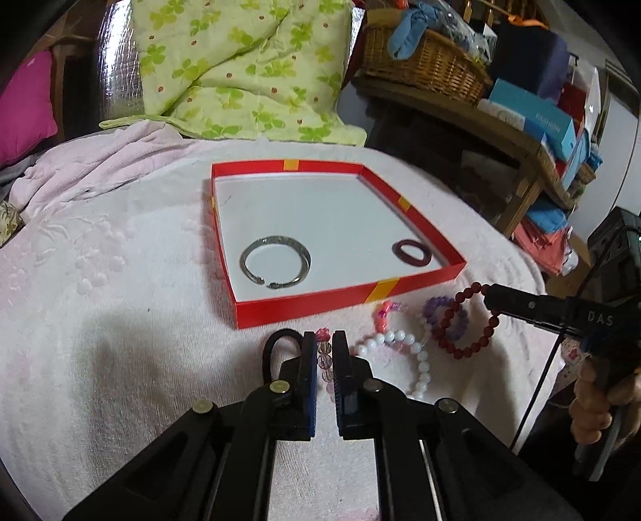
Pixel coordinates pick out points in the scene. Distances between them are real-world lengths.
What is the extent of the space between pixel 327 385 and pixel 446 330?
0.134 m

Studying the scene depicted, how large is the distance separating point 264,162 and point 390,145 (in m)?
0.974

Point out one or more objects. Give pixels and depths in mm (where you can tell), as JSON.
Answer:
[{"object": "pink bead bracelet", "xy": [325, 359]}, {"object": "red box", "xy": [305, 303], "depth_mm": 180}]

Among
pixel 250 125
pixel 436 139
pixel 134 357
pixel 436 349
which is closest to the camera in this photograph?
pixel 134 357

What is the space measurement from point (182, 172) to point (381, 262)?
368mm

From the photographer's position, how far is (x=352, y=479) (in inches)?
4.59

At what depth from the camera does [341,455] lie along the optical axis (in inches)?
5.01

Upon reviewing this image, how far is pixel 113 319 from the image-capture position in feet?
0.498

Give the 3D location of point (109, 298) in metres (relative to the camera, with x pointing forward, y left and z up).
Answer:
(0.162, 0.191, -0.021)

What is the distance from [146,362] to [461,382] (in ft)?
0.845

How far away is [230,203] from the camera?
288 millimetres

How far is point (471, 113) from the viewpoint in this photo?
437 millimetres

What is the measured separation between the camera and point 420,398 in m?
0.163

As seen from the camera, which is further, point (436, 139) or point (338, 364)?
point (436, 139)

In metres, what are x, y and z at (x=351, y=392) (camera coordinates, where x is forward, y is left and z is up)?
(0.077, -0.011, -0.040)

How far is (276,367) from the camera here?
0.538ft

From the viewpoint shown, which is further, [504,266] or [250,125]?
[250,125]

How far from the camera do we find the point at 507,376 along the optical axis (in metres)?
0.190
